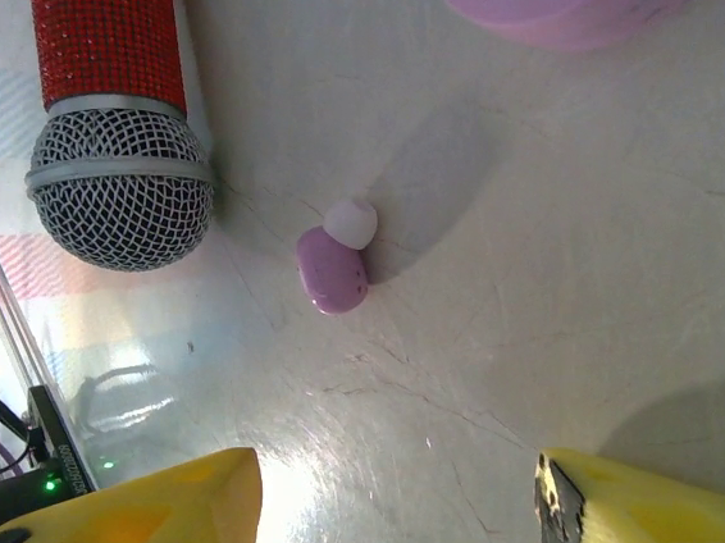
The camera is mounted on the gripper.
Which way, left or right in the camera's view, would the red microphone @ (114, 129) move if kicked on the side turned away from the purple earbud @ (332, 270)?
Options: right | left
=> right
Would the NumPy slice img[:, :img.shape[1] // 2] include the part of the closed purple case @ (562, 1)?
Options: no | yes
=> no
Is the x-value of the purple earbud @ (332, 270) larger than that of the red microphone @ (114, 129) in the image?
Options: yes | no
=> yes
